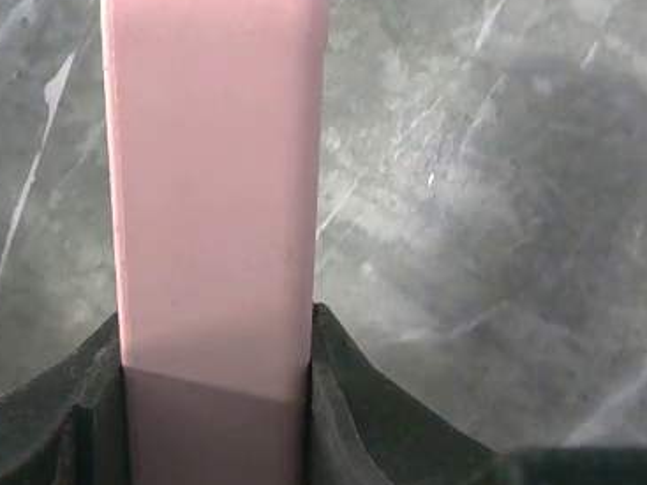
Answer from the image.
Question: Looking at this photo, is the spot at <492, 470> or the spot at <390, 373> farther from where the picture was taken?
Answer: Of the spot at <492, 470> and the spot at <390, 373>, the one sitting further away is the spot at <390, 373>.

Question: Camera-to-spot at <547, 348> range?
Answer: The photo places the spot at <547, 348> at a depth of 0.172 m.

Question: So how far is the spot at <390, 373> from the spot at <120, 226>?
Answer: The Euclidean distance from the spot at <390, 373> to the spot at <120, 226> measures 0.108 m.

